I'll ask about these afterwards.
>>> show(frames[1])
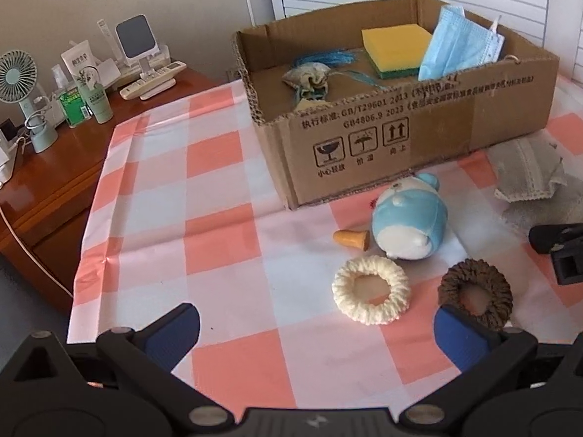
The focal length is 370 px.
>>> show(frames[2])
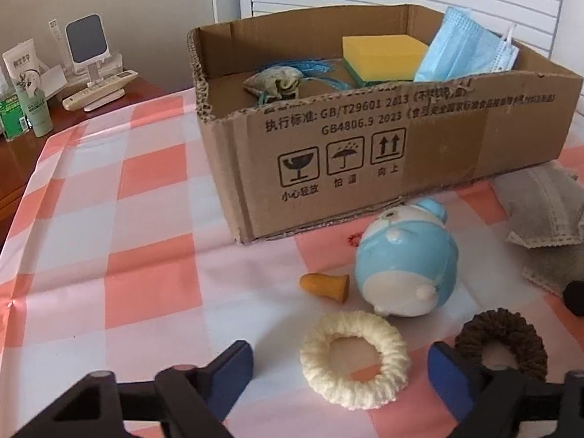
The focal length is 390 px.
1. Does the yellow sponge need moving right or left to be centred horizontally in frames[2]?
left
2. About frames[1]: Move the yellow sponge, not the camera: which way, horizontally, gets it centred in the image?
left
